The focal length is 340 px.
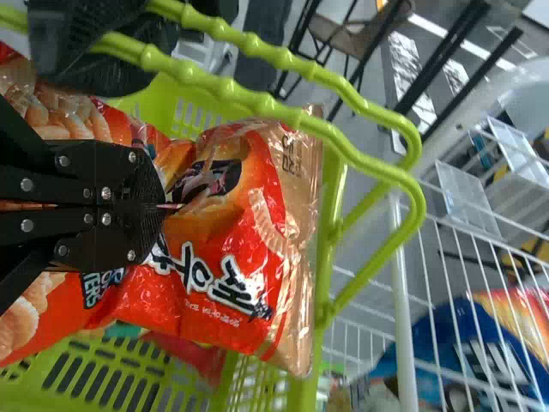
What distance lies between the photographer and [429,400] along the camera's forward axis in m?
0.353

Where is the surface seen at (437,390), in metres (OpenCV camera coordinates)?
(0.167, 0.197, 0.351)

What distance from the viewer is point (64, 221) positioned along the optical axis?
0.109 metres

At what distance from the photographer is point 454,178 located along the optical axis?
2244 millimetres

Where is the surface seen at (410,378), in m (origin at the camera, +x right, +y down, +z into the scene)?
(0.091, 0.121, 0.232)

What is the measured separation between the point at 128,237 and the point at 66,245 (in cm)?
2.8

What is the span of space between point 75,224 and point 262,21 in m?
1.778

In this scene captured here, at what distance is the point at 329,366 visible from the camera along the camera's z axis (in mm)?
733

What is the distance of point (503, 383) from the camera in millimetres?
314

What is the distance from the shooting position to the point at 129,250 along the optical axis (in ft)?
0.454

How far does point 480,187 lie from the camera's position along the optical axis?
2262 millimetres

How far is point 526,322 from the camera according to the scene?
34.2 centimetres

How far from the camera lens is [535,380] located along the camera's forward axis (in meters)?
0.303

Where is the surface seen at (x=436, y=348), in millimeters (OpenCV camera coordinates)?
(132, 121, 280)
